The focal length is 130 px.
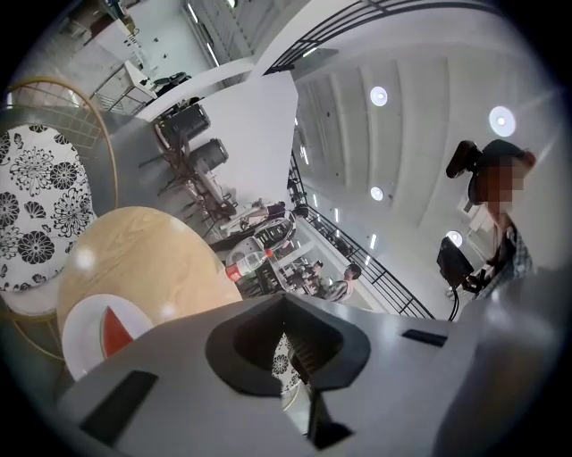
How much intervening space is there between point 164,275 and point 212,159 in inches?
114.42

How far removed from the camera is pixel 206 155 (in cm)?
231.8

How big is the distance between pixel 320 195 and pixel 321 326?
7279mm

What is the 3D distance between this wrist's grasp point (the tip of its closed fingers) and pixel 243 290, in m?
2.71

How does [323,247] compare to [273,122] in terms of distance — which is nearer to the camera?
[273,122]

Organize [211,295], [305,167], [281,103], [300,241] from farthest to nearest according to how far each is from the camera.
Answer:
[305,167] → [300,241] → [281,103] → [211,295]

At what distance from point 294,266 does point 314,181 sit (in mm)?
4560

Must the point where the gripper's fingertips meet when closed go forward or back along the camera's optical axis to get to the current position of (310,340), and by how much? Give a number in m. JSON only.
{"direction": "back", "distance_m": 0.036}

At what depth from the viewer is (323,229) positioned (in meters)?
5.75

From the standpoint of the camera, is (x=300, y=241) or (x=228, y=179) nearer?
(x=228, y=179)

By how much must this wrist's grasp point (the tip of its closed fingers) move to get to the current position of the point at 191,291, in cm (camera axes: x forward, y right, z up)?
(17.9, -24.2, -10.7)

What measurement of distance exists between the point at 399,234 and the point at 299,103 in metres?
6.56

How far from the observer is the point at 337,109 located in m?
3.88

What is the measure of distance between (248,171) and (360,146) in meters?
4.23

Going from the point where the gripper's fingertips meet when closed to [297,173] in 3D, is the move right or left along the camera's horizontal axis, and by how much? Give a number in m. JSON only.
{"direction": "right", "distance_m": 0.604}

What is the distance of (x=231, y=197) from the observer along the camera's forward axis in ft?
11.30

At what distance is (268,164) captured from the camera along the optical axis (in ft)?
11.65

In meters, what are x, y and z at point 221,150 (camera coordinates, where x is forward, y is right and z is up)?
(2.434, -1.291, 1.629)

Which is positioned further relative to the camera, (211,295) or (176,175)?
(176,175)

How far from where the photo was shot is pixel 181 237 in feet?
1.19

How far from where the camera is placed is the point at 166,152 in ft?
4.08

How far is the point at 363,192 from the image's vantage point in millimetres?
5309

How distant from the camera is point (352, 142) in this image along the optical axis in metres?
4.38

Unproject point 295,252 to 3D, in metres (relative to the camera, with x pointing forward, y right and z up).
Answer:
(5.077, 0.451, -0.897)

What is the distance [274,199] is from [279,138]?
1820 mm

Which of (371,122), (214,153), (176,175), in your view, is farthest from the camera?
(371,122)

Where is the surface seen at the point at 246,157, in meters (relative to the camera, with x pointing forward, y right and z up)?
(3.131, -0.942, 1.807)
